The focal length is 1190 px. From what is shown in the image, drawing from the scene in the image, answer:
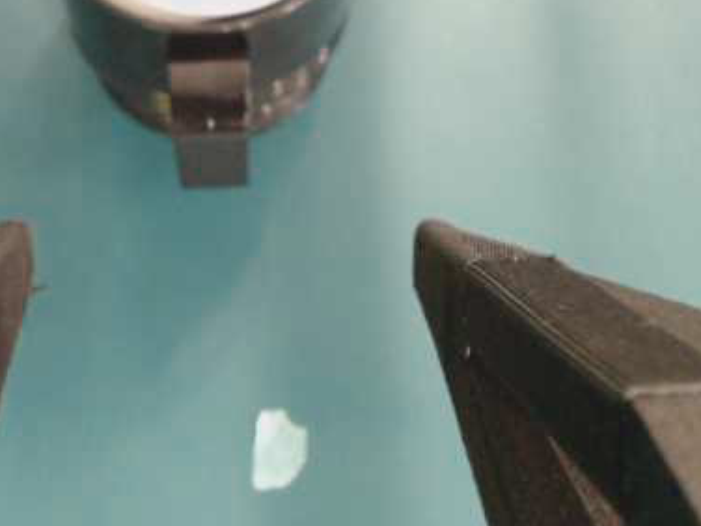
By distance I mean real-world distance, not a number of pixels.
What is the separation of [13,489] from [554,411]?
0.176 m

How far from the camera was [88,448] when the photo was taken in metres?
0.267

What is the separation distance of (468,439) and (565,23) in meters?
0.188

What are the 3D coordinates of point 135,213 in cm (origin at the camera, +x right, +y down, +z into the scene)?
(-5.2, -1.2, 28.6)

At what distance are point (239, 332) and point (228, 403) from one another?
0.017 meters

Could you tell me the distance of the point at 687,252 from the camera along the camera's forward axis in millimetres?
293

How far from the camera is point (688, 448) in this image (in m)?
0.095

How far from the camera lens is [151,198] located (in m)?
0.288

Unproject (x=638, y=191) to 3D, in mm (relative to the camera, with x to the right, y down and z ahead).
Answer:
(70, -18, 298)

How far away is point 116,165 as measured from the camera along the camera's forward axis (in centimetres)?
29.0

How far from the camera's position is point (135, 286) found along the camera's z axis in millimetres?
280

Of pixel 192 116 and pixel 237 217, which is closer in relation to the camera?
pixel 192 116

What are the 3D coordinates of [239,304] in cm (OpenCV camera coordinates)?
(-2.6, 1.0, 28.1)

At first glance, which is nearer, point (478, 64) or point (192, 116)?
point (192, 116)

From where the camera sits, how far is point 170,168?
29.0 centimetres

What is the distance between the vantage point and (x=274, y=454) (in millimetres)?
271

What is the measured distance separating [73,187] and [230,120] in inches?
2.55

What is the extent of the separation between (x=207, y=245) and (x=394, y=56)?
0.070 meters

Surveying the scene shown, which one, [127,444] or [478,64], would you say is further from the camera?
[478,64]

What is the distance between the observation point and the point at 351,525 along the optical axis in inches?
10.53

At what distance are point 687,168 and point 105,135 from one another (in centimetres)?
14.4

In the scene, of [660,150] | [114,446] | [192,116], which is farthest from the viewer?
[660,150]

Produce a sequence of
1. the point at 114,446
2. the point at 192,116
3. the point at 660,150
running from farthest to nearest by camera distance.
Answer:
the point at 660,150 > the point at 114,446 > the point at 192,116
